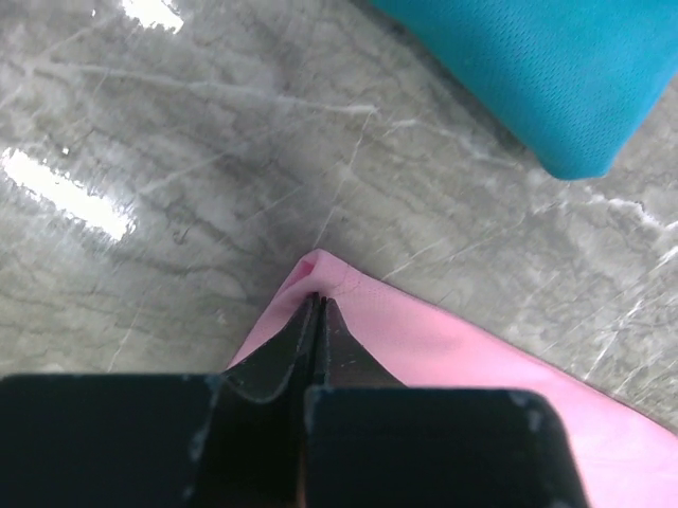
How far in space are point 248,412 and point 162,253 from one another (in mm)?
100

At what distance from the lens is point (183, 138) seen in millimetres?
120

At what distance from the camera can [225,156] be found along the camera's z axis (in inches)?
4.91

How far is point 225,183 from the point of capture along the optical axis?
0.128 metres

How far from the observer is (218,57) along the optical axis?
114mm

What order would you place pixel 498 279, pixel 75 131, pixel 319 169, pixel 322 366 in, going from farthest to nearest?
pixel 498 279 → pixel 319 169 → pixel 75 131 → pixel 322 366

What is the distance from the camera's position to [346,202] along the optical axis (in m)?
0.142

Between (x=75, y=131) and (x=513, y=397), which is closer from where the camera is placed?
(x=513, y=397)

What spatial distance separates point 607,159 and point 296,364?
0.378 ft

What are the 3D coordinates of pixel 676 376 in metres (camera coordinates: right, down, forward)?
(0.202, 0.071, 0.244)

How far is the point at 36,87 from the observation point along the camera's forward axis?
10.5 cm

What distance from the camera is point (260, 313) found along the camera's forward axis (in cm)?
14.9

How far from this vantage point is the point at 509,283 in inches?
6.97

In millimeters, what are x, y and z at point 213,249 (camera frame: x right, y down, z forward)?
(-40, -2, 135)

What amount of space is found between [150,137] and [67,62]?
2.6cm

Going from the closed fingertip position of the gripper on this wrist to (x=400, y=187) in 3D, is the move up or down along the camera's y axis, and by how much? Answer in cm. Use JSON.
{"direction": "up", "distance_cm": 4.2}

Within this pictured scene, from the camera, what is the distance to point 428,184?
148mm

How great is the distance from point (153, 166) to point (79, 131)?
2.0 centimetres

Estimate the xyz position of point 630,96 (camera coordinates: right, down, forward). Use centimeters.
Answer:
(8.8, -4.8, 12.3)

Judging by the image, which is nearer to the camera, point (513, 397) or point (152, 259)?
point (513, 397)

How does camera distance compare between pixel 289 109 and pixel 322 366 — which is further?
pixel 289 109

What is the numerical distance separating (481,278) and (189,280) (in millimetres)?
114

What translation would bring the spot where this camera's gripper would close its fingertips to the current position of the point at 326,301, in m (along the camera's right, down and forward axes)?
(0.002, -0.003, -0.011)

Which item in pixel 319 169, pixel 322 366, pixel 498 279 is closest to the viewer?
pixel 322 366

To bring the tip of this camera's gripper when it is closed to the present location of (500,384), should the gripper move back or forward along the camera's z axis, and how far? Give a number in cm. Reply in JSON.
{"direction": "forward", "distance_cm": 4.8}

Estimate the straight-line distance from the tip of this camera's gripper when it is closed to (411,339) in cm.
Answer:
4.6
